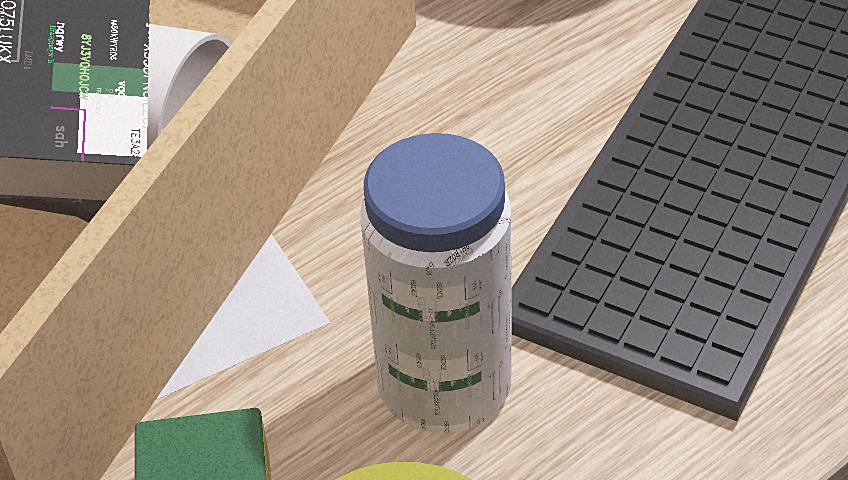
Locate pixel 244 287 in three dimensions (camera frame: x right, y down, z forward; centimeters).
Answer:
(-9.4, 2.5, 85.8)

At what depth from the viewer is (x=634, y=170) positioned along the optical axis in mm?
880

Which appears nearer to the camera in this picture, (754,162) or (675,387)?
(675,387)

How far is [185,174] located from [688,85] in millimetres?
307

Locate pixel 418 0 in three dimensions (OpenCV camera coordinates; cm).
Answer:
(-0.3, -14.7, 100.8)

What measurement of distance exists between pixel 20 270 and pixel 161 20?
0.207 meters

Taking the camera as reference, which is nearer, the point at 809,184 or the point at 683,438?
the point at 683,438

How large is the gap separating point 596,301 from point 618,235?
0.045 metres

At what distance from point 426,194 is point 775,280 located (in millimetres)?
220

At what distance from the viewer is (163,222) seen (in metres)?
0.763

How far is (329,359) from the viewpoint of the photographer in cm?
82.4

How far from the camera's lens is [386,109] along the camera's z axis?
94.4 centimetres

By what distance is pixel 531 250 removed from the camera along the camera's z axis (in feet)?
2.845

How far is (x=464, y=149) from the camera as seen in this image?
714 millimetres

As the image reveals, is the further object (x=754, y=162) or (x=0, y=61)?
(x=754, y=162)

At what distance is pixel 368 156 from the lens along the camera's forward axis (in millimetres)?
919

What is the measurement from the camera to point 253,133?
2.707 feet
